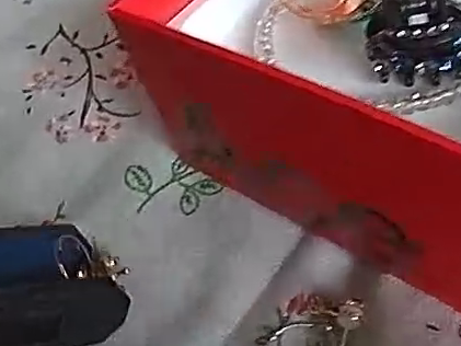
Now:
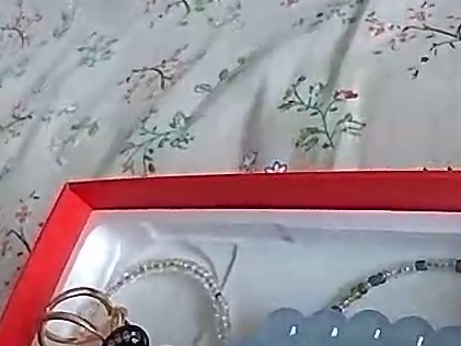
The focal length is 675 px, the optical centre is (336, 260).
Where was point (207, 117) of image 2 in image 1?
out of view
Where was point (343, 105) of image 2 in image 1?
out of view
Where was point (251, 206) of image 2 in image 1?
out of view
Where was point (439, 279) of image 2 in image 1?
out of view
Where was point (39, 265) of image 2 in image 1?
out of view
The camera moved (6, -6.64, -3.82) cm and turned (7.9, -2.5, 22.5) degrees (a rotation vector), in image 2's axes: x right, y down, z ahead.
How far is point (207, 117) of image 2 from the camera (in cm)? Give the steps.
Match in image 1: out of view, so can't triangulate
Depth ~ 29.4 cm
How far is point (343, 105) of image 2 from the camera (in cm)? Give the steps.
Match in image 1: out of view, so can't triangulate
Depth ~ 26.1 cm
